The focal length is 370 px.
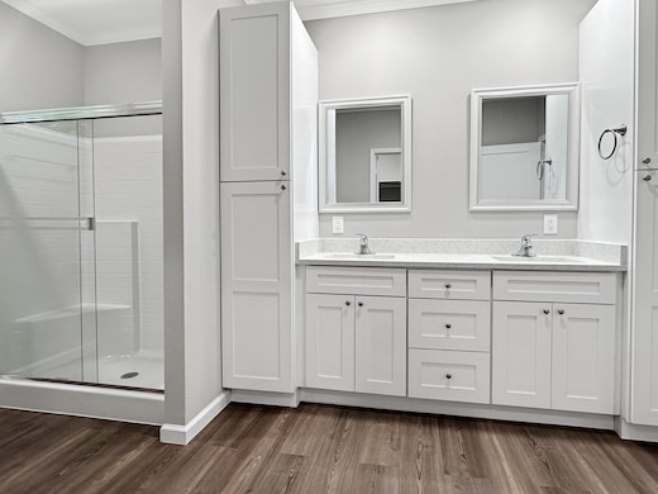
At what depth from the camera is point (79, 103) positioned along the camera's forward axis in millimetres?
3299

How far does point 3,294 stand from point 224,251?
153 cm

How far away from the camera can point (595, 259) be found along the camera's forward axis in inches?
81.0

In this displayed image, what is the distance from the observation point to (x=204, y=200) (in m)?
2.07

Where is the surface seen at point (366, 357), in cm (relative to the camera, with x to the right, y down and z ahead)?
(22, 65, 218)

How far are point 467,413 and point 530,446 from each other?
35cm

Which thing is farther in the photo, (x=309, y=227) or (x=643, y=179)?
(x=309, y=227)

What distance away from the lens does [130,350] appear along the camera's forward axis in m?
2.60

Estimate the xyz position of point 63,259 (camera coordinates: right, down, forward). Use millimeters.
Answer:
(-1712, 72, 2477)

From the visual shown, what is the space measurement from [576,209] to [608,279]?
665 millimetres

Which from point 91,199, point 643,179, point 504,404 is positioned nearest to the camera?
point 643,179

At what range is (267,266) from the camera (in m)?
2.19

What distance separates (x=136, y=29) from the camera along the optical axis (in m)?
3.17

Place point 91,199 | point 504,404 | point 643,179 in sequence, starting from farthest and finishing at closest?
point 91,199, point 504,404, point 643,179

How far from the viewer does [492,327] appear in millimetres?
2001

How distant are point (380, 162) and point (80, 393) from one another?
7.59 feet

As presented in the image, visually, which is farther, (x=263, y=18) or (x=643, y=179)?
(x=263, y=18)

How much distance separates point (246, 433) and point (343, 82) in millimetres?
2347

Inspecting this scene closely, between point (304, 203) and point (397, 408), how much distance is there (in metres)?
1.38

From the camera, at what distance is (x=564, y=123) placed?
7.61 feet

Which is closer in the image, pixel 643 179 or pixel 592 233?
pixel 643 179

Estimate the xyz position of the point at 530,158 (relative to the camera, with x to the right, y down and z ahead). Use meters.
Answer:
(1.36, -0.59, 2.38)

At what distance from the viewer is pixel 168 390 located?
1.93 m
